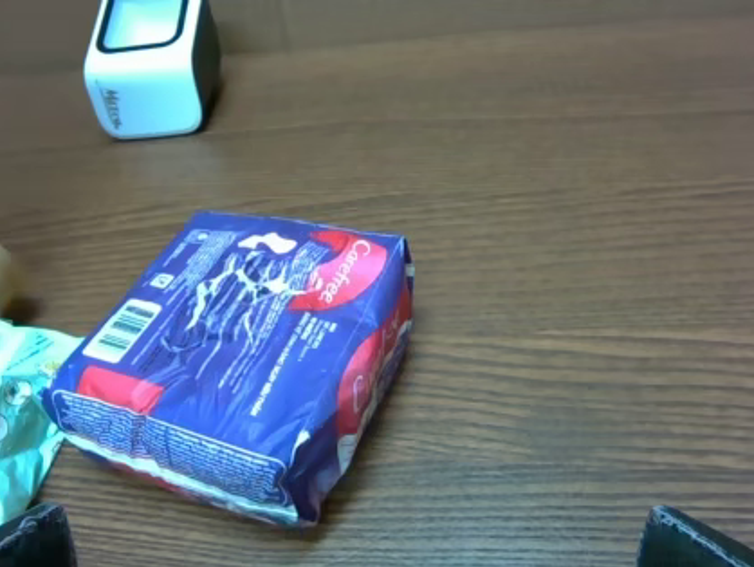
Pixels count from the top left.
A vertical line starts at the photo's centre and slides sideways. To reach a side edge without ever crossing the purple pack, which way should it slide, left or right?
right
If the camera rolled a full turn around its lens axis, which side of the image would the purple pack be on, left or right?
left
